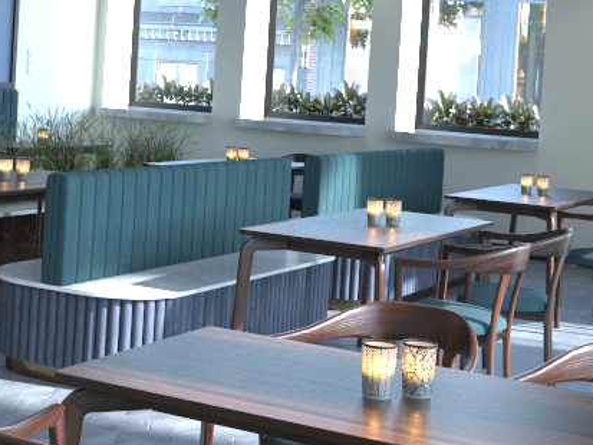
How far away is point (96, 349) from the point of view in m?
5.63

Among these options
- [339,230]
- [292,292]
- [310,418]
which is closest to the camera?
[310,418]

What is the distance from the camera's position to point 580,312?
28.1ft

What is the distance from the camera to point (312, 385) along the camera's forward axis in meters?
2.94

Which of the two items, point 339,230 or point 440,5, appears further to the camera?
point 440,5

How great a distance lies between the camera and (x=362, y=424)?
2.65 m

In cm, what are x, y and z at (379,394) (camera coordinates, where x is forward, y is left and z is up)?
(285, -18, -37)

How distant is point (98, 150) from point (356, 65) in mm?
3269

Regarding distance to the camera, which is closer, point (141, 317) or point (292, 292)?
point (141, 317)

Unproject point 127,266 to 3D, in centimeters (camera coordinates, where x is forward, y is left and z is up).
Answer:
(609, 81, -21)

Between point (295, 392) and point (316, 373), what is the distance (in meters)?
0.19

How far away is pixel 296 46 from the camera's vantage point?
12.4 meters

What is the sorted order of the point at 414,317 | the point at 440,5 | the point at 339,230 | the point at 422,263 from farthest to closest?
the point at 440,5
the point at 339,230
the point at 422,263
the point at 414,317

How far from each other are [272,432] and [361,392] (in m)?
0.23

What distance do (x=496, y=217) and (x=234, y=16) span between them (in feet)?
10.3

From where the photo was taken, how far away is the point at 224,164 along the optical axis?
6869mm

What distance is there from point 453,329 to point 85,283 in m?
2.44

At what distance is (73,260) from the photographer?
5.70m

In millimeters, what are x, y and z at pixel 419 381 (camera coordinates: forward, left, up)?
(2877, -270, -346)

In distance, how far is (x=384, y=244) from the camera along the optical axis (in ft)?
17.9

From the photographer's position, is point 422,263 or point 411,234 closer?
point 422,263

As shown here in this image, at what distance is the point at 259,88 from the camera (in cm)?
1240

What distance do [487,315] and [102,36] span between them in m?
8.06
